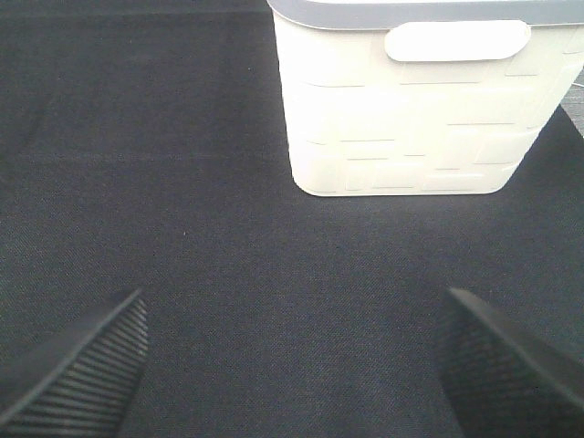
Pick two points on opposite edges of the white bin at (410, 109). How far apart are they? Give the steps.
Actual size: about 21.2 cm
Edges: (283, 98), (562, 98)
Apparent size = 562 - 283 = 279 px
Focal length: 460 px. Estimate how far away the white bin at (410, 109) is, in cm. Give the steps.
Distance = focal length * actual size / apparent size = 460 * 21.2 / 279 = 35.0 cm
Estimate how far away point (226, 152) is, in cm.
49.9
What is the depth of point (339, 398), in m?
0.341
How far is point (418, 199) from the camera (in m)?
0.461
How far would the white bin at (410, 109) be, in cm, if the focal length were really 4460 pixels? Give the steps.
Distance = focal length * actual size / apparent size = 4460 * 21.2 / 279 = 338.9 cm
